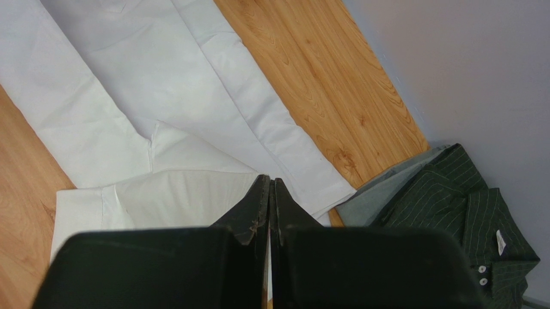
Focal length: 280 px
how far away is the dark striped shirt seen at [465, 212] from the camera in this shot
[centimetres] approx. 39.0 centimetres
What's the depth to the spot at pixel [96, 163] (centimetres)? approx. 32.4 centimetres
What's the distance from my viewpoint to the spot at pixel [500, 241] (centimetres)? approx. 40.3 centimetres
How far would I have to move to get from the dark striped shirt seen at [465, 212] to the spot at pixel [296, 38] in a straight line (centimetres)? approx. 35.3 centimetres
quick check: the spot at pixel [296, 38] or the spot at pixel [432, 23] closer to cam? the spot at pixel [432, 23]
